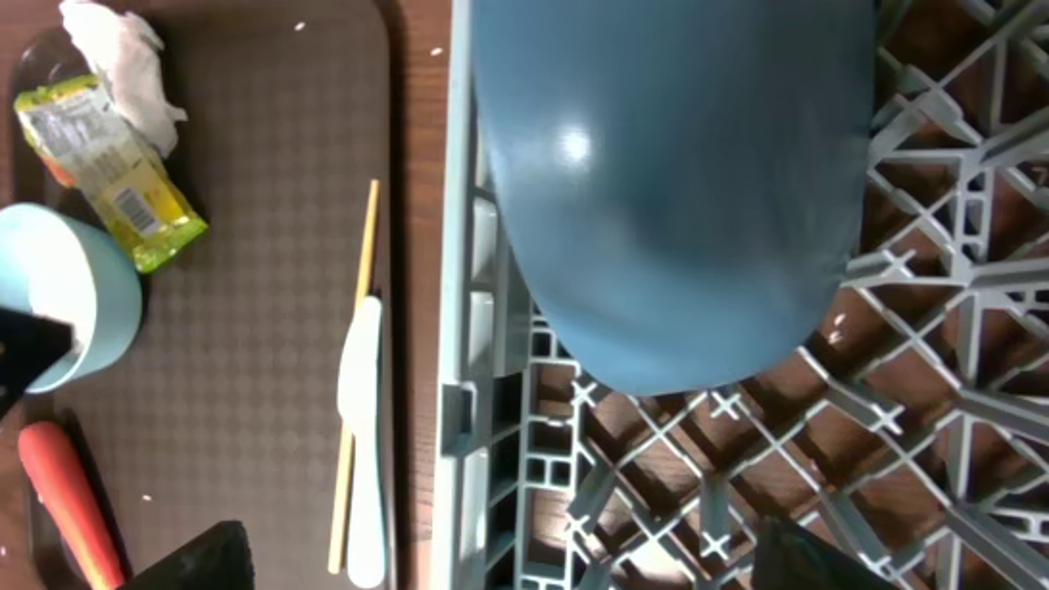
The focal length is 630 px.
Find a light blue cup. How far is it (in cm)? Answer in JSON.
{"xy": [45, 260], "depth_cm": 42.4}
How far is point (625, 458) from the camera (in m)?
0.317
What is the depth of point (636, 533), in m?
0.330
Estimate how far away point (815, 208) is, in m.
0.169
